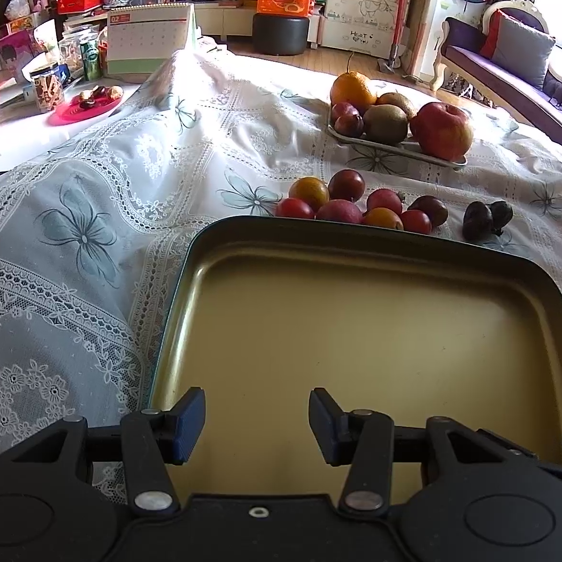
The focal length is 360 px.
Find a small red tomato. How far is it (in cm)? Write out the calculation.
Pixel: (289, 208)
Edges: (276, 206), (311, 209)
Apparent size = √((311 − 276)² + (209 − 206)²) = 35 px
Real size ≈ 3.1 cm
Distance = focal length × real size ÷ apparent size = 360 × 3.1 ÷ 35 = 31.9 cm
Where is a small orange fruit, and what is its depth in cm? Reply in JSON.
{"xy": [308, 188], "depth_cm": 31.8}
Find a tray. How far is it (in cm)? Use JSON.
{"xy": [412, 327], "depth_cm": 24.6}
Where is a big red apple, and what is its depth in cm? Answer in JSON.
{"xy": [441, 128], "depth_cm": 34.4}
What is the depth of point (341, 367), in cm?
22.6
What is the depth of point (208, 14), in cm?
201.4
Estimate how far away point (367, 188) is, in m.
0.369
